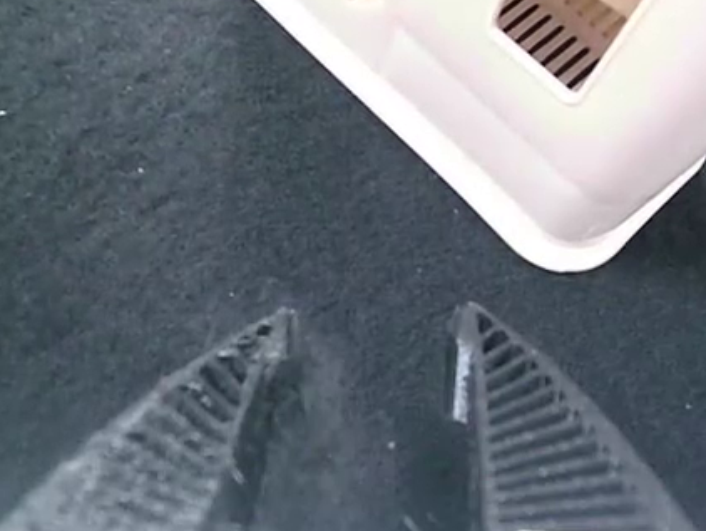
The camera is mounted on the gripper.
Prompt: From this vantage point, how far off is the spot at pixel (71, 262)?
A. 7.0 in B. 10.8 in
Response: A

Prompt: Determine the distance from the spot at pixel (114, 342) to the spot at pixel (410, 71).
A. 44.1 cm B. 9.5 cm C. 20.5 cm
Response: B

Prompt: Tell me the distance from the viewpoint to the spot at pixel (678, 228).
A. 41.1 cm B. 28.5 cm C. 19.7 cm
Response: C

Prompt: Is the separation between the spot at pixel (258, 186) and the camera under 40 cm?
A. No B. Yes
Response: B

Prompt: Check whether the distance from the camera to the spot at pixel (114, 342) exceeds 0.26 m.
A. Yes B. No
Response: B

